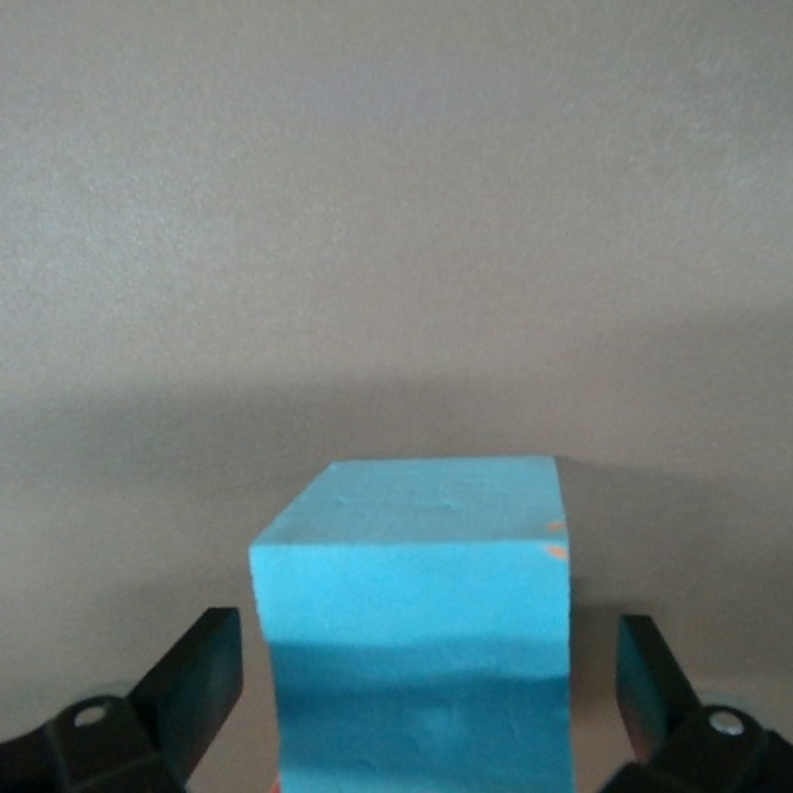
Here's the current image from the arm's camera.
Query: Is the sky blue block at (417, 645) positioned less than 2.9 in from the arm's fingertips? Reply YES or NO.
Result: YES
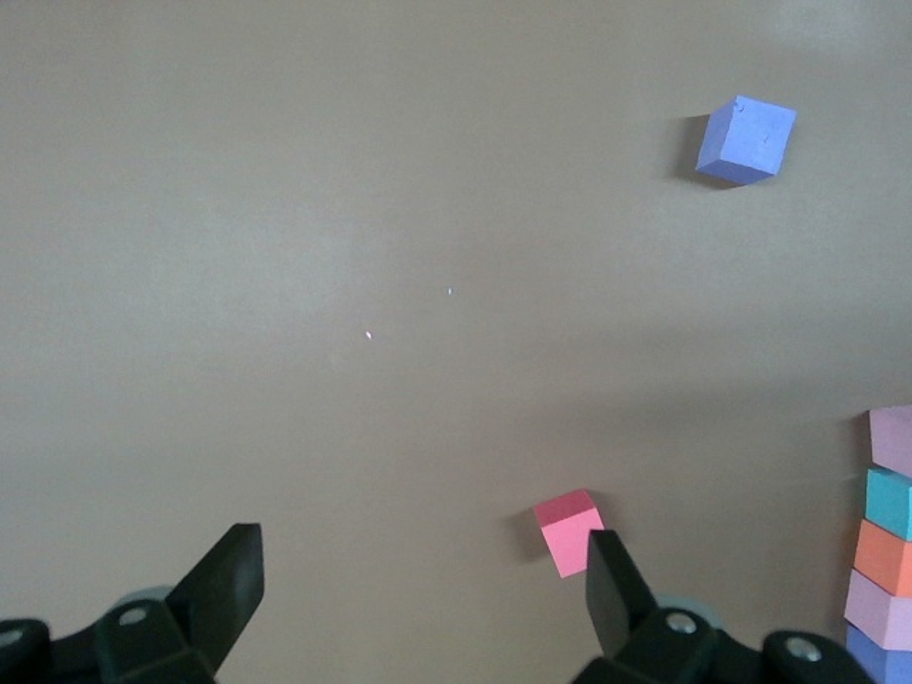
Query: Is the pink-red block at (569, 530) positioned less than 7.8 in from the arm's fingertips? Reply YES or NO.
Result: NO
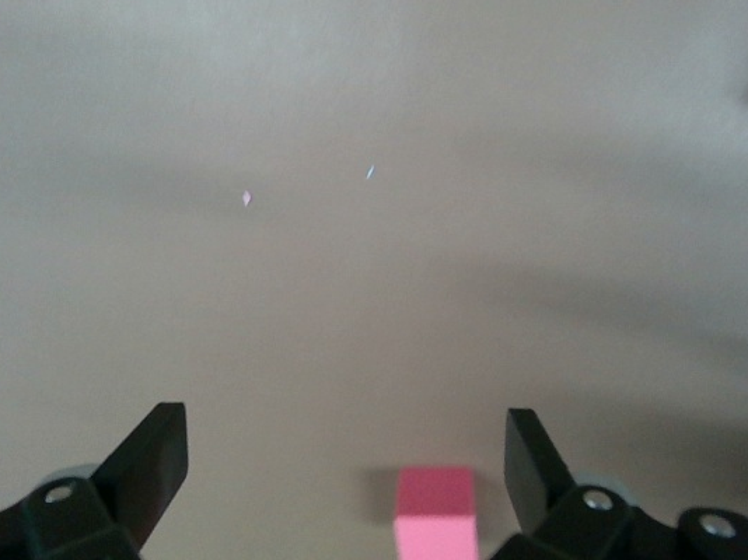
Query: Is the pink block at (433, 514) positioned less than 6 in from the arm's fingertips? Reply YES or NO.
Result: NO
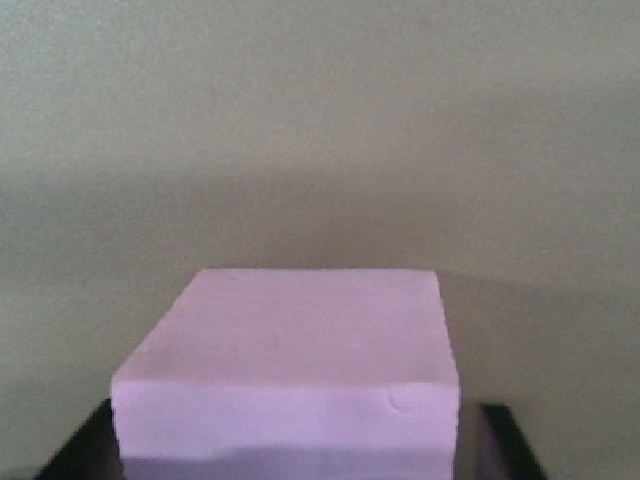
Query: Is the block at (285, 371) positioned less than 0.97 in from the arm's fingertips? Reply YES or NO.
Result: NO
